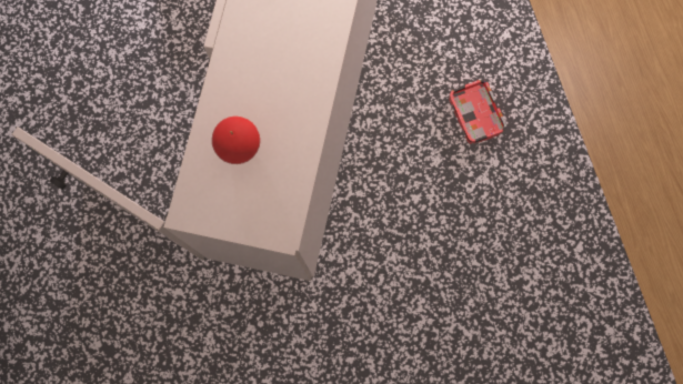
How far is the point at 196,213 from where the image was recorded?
1.12 metres

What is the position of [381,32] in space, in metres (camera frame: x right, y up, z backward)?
(0.073, 0.292, -1.491)

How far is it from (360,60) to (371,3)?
0.10 meters

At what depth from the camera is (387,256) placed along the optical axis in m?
1.40

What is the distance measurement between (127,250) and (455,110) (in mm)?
622

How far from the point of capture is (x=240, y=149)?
3.546ft

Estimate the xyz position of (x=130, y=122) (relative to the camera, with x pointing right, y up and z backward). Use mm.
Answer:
(-379, 125, -1470)

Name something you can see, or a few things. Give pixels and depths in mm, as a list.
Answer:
- tray [476,111]: 1448 mm

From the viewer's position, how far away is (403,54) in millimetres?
1480

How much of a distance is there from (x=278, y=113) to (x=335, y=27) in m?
0.15

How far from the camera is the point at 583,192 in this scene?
1412 millimetres

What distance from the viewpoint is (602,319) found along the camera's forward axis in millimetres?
1364

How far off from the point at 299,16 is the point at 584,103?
1.37 m

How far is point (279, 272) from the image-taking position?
137.0cm

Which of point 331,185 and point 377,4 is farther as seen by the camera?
point 377,4

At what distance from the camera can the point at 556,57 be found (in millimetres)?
2354
